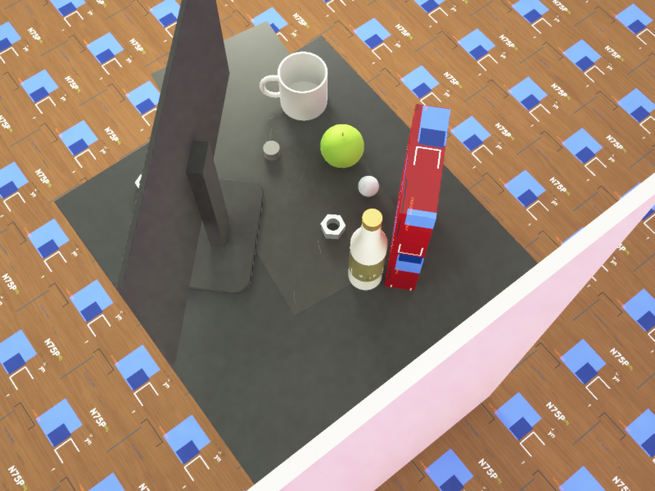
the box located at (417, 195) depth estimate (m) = 1.11
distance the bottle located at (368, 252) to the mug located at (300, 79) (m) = 0.47
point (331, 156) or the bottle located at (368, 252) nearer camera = bottle located at (368, 252)
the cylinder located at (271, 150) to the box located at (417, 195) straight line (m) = 0.43
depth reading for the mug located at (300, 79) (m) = 1.53
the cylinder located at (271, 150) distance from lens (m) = 1.46
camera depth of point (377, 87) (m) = 2.49
